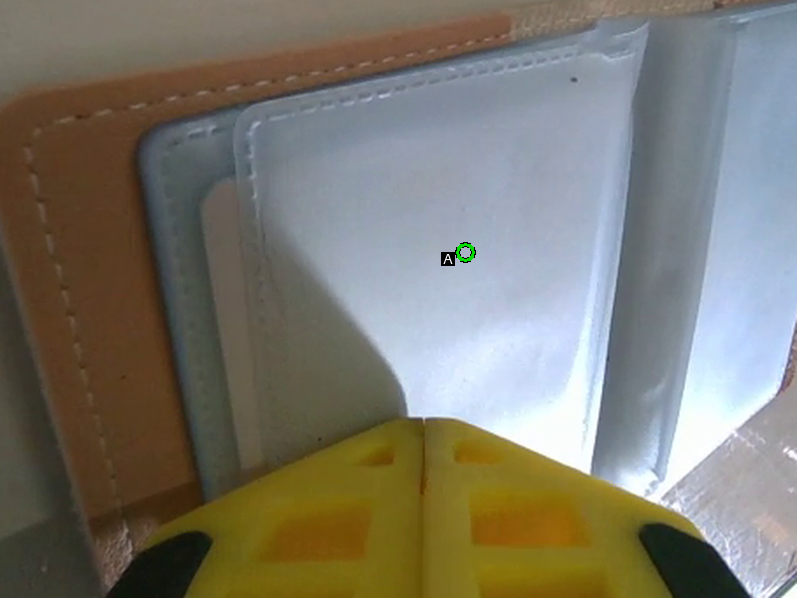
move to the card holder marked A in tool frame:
0.5cm to the right, then 2.9cm up, then 0.4cm forward
